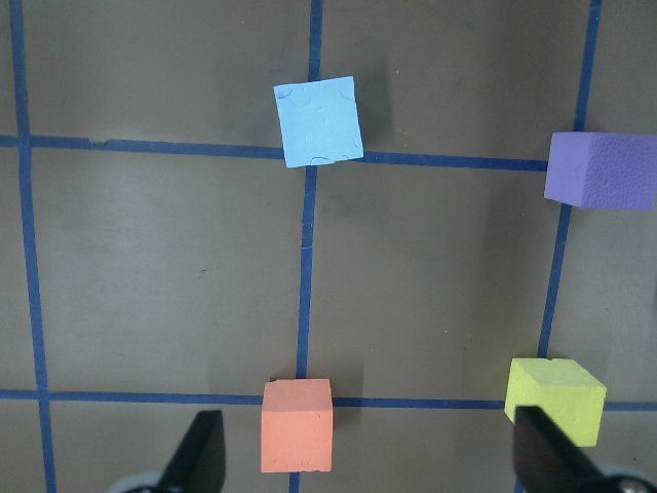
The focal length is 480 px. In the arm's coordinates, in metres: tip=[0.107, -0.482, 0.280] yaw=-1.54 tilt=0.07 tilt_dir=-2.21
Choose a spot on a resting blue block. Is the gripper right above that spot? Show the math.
Resting blue block: pixel (318, 113)
Spot straight below the gripper: (328, 263)
Gap right in the image: about -0.006 m
Gap up in the image: about 0.125 m
Image right, in the arm's axes = (cos(yaw), sin(yaw)) = (cos(-1.54), sin(-1.54)) = (0.031, -1.000)
Image up, in the arm's axes = (-sin(yaw), cos(yaw)) = (1.000, 0.031)
Move = gap right * image right + gap up * image up = -0.006 * (0.031, -1.000) + 0.125 * (1.000, 0.031) = (0.125, 0.010) m
Target = tip + move = (0.107, -0.482) + (0.125, 0.010) = (0.232, -0.472) m
Length of the move = sqrt(0.125^2 + 0.010^2) = 0.125 m
Lined up (within 0.02 m)? 0.125 >= 0.02, so no
